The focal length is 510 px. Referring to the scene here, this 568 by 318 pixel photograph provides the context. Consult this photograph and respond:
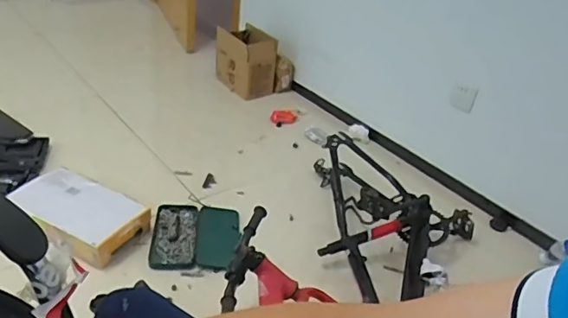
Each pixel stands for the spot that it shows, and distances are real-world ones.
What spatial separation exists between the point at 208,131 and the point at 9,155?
658 millimetres

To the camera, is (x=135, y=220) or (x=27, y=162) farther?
(x=27, y=162)

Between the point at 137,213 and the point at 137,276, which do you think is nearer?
the point at 137,276

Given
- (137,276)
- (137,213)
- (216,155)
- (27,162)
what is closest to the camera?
(137,276)

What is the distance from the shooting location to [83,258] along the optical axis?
1.314 metres

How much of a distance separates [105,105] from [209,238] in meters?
0.866

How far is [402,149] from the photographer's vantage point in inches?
75.31

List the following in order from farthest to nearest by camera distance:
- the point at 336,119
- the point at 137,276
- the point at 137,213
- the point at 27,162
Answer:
1. the point at 336,119
2. the point at 27,162
3. the point at 137,213
4. the point at 137,276

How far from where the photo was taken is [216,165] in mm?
1784

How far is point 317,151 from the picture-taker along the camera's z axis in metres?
1.834

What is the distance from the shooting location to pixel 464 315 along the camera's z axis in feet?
0.925

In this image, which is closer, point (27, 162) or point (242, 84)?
point (27, 162)

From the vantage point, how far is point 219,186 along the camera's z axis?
1692 millimetres

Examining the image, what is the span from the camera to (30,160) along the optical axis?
5.362 ft

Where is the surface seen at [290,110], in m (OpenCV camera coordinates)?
(0.027, -0.201, 2.084)

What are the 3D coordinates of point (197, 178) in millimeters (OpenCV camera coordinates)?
(-287, 65, 1690)

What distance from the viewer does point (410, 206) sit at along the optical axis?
146.9cm

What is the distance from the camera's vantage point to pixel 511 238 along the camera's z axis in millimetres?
1608

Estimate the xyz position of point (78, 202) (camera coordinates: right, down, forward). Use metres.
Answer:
(-0.580, 0.123, 1.431)

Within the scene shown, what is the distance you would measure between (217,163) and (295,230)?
0.421m

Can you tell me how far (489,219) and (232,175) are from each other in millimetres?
875

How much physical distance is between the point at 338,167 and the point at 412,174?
0.445 meters

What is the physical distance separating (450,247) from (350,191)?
0.366 meters
